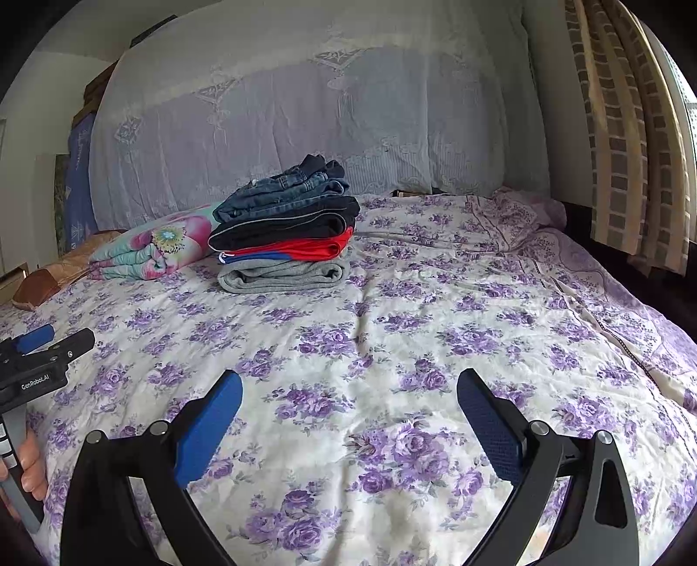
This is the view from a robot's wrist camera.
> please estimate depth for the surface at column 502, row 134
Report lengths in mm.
642
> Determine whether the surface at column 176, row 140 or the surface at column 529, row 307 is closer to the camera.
surface at column 529, row 307
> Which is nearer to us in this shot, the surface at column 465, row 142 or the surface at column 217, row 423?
surface at column 217, row 423
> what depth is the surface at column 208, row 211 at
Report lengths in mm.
683
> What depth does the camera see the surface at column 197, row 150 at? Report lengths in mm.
761
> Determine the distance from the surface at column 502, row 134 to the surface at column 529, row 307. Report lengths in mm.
660
